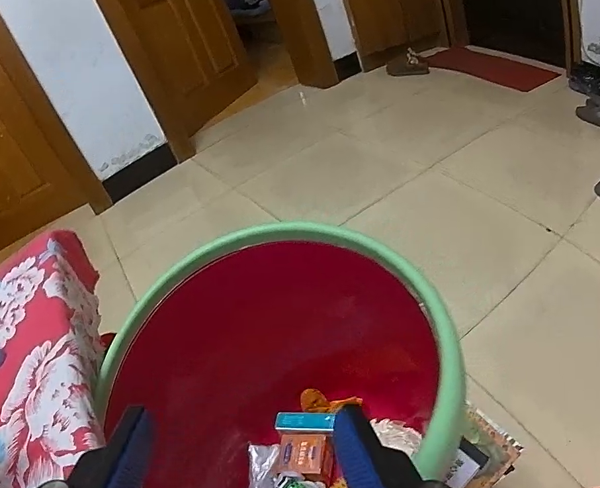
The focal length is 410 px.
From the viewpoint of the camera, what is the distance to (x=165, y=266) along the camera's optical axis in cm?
124.5

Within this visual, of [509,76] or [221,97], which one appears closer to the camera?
[509,76]

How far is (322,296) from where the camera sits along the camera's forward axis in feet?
1.056

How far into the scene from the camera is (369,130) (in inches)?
62.78

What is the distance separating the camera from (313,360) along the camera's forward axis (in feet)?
1.249

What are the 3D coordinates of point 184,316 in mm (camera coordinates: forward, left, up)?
(314, 92, -57)

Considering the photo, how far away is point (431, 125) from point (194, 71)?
1282 mm

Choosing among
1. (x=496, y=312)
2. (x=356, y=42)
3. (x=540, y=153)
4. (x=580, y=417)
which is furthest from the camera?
(x=356, y=42)

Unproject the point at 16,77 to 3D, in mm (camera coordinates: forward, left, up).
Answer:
(1254, 1094, 735)

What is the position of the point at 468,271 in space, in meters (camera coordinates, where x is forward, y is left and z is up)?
(0.919, -0.407, -0.052)

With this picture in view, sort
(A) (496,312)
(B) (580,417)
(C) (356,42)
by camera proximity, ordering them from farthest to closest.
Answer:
(C) (356,42), (A) (496,312), (B) (580,417)

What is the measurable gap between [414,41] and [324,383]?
2.418 metres

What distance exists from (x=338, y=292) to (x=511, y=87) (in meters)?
1.899

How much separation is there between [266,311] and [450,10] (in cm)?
260.2

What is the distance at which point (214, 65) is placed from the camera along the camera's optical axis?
85.45 inches

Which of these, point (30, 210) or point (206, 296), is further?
point (30, 210)

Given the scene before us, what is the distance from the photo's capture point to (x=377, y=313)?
298 millimetres

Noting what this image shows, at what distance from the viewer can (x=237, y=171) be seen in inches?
62.88

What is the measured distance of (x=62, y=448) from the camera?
0.175 m

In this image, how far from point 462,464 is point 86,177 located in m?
1.756

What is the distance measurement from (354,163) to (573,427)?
1.082 meters

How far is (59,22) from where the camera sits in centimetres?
125.2

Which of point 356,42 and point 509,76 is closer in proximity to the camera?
point 509,76
